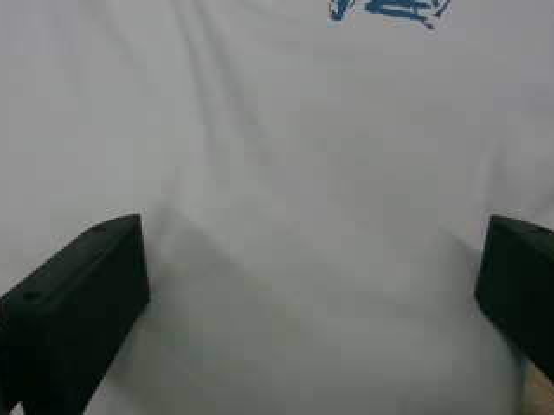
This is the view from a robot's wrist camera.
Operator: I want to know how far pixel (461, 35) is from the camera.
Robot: 159 mm.
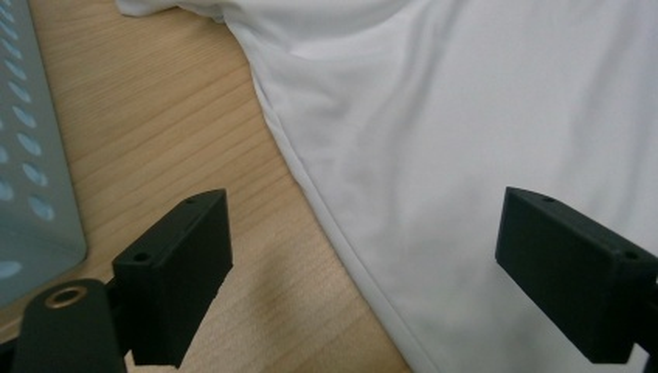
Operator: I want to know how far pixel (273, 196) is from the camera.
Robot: 135 mm.
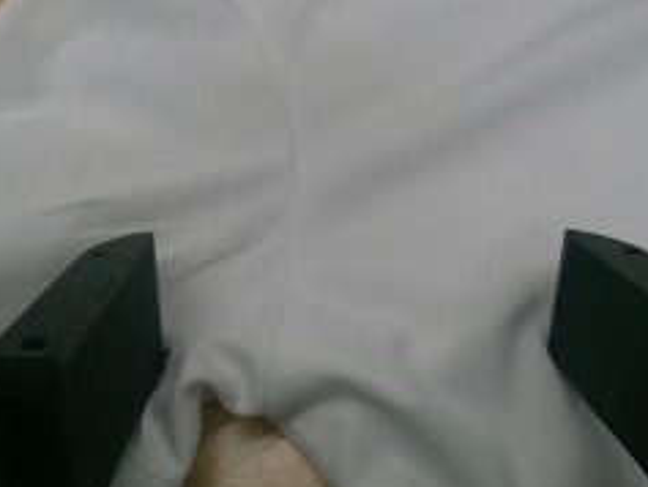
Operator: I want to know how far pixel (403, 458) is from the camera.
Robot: 85 mm.
